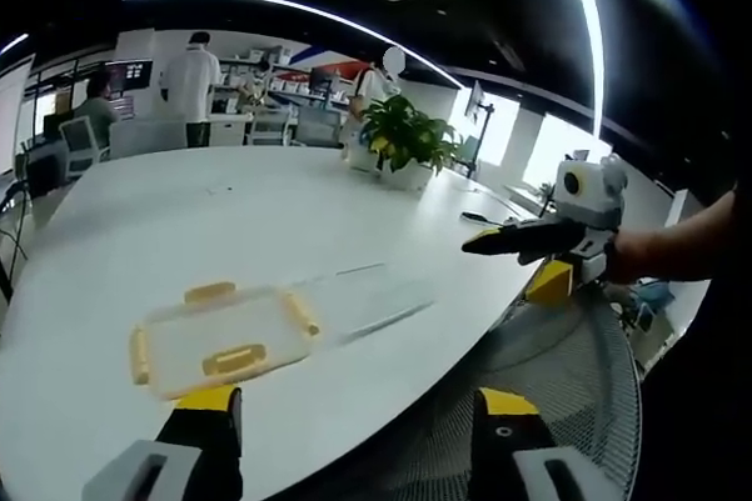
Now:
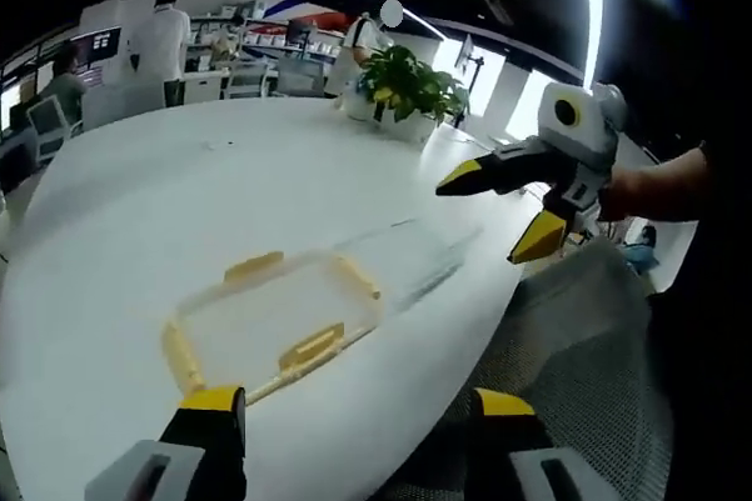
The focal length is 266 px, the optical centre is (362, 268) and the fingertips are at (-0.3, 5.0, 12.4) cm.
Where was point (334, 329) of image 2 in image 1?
[251, 348]
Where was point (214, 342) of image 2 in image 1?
[166, 346]
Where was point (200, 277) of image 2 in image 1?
[173, 296]
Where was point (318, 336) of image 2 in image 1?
[236, 351]
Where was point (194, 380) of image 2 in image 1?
[141, 369]
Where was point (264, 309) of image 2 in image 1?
[212, 328]
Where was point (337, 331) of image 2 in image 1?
[255, 351]
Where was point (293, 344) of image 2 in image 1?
[214, 353]
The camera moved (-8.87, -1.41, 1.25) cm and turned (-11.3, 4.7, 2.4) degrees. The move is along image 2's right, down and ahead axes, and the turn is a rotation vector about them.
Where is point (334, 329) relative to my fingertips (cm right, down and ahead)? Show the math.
In image 1: (251, 348)
Lens distortion: too large to triangulate
Depth by eye ≈ 19.6 cm
Right of the camera = (x - centre x) · depth / focal length = (334 - 362) · 19.6 / 266 = -2.1 cm
Down from the camera = (y - centre y) · depth / focal length = (329 - 268) · 19.6 / 266 = 4.5 cm
Offset = (right, down, depth) - fingertips = (-2.1, 4.5, 19.6) - (-0.3, 5.0, 12.4) = (-1.8, -0.5, 7.2) cm
Would the fingertips close on that exact spot? no
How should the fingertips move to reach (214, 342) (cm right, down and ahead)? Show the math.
In image 1: (166, 346)
Lens distortion: too large to triangulate
Depth by eye ≈ 19.0 cm
Right of the camera ≈ -12.3 cm
Down from the camera ≈ 6.1 cm
Offset = (right, down, depth) - fingertips = (-12.3, 6.1, 19.0) - (-0.3, 5.0, 12.4) = (-12.0, 1.1, 6.6) cm
Would the fingertips close on that exact spot? no
